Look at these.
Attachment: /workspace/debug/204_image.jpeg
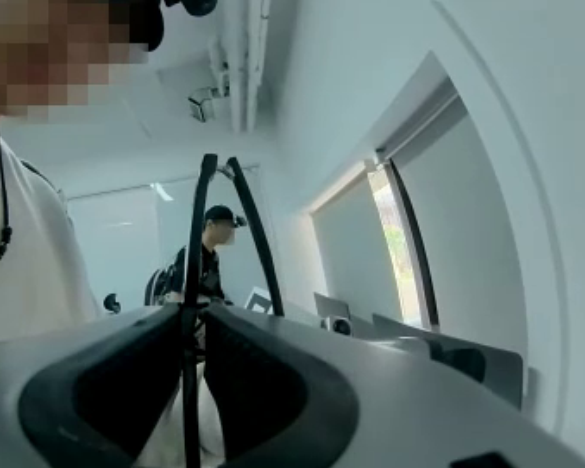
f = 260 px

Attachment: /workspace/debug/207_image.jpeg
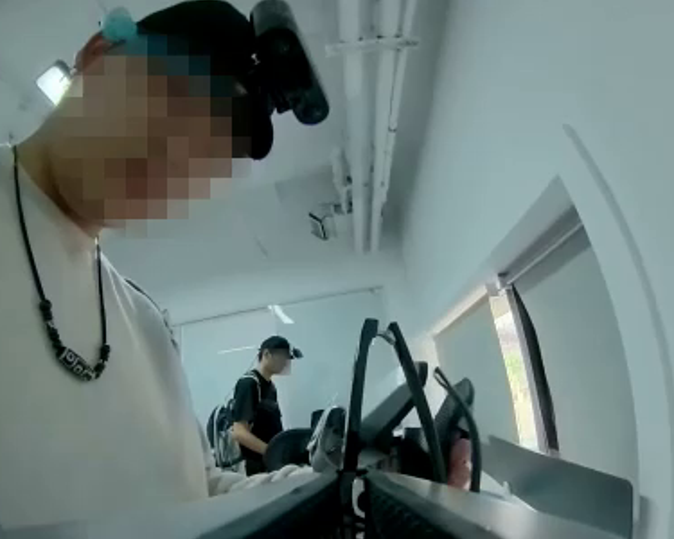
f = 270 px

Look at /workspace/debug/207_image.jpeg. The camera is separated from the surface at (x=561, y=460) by 0.5 metres.
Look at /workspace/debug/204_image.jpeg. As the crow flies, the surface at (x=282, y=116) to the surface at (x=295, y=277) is 1.5 metres.
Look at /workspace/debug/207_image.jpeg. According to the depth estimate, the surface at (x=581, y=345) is 0.8 metres from the camera.
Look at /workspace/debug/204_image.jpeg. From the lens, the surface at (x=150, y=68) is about 2.2 metres away.
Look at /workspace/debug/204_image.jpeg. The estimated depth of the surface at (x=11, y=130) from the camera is 2.0 metres.
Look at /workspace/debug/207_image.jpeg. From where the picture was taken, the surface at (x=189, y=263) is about 3.1 metres away.
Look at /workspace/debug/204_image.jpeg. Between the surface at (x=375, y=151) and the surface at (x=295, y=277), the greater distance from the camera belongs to the surface at (x=295, y=277).
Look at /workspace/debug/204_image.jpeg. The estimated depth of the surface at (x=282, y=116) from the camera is 2.4 metres.
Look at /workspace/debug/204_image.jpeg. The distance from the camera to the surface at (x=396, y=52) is 0.8 metres.
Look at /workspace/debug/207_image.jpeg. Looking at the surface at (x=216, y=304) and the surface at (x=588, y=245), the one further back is the surface at (x=216, y=304).
